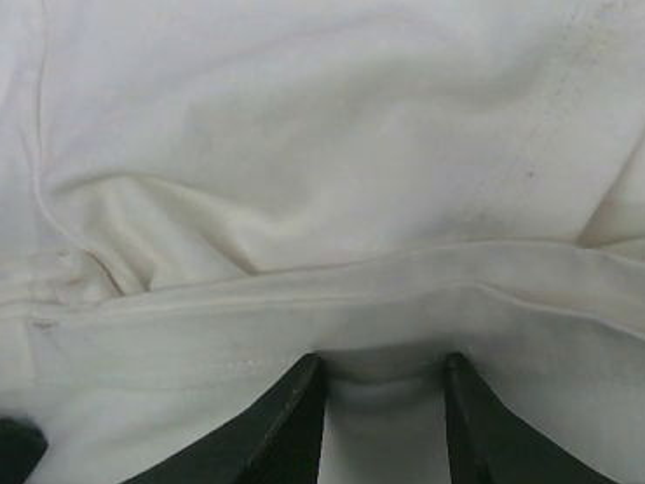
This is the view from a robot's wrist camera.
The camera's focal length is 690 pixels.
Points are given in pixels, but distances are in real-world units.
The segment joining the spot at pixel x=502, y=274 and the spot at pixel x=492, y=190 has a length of 0.7 in.
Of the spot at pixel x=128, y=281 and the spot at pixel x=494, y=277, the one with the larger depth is the spot at pixel x=128, y=281.
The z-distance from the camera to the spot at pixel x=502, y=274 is 5.6 in.
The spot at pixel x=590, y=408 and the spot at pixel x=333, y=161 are 3.1 in apart.
